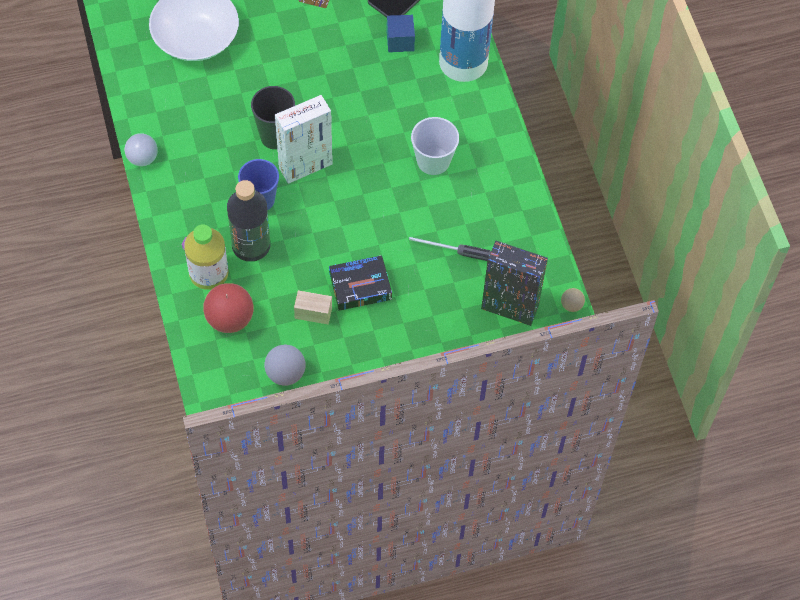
> How distant is the ball at x=141, y=149 from the box at x=304, y=139? No need to be exact.
They're about 1 ft apart.
> The cup at x=266, y=110 is less than 20 ft from camera, true?
Yes
> What's the distance to the screwdriver at x=461, y=249 from the camera position? No need to be exact.
10 ft or so.
> Give me the depth of the box at x=304, y=139. No need to be exact.
Looks like 10 ft.
> If I'm looking through this camera, how far away is the ball at x=141, y=149? No need to be exact.
It's about 10 ft away.
> What is the depth value of pixel x=696, y=443? No need to be exact.
The camera is 12 ft from pixel x=696, y=443.
> Which sits closer to the camera, pixel x=591, y=284 or pixel x=439, y=173, in this frame?
pixel x=439, y=173
> please estimate depth for pixel x=325, y=303
No need to be exact.
Roughly 10 ft.
